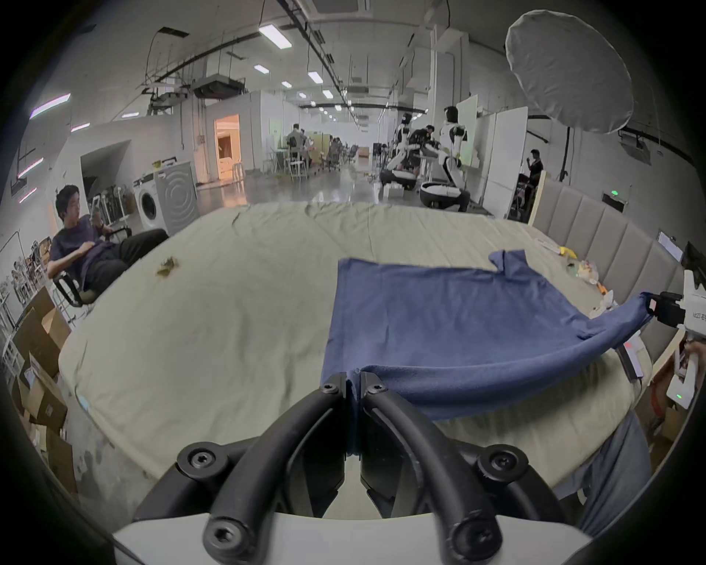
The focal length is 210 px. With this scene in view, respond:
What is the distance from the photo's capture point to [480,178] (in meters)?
3.081

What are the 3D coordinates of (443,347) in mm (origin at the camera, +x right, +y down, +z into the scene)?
(147, 106, 312)

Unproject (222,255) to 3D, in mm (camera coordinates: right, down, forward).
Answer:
(-395, -83, 549)

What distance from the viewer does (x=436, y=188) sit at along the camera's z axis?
2.679 meters

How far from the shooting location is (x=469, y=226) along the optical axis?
32.60 inches

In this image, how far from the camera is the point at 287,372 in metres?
0.275

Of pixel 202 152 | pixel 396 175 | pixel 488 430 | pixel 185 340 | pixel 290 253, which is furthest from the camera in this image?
pixel 202 152

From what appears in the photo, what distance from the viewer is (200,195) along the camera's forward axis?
163.96 inches

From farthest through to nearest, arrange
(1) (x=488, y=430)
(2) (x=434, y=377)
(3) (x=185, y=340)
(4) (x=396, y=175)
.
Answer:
(4) (x=396, y=175), (3) (x=185, y=340), (1) (x=488, y=430), (2) (x=434, y=377)

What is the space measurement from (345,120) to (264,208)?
6949 mm

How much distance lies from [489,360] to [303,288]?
1.256 ft

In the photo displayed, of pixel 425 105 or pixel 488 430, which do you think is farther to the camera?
pixel 425 105

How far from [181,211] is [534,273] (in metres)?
2.921

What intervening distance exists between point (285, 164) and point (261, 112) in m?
2.108

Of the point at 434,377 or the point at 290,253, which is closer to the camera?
the point at 434,377

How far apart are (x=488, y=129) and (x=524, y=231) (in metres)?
3.258

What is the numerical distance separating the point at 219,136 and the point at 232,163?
123.4 centimetres

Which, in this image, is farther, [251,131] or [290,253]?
[251,131]

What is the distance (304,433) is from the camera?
6.0cm

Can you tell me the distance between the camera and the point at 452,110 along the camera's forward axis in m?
2.031

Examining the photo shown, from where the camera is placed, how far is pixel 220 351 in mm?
290

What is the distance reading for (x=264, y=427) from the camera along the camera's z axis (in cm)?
20.5

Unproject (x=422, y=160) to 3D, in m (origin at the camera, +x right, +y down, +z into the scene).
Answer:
(1.398, -2.483, 3.650)
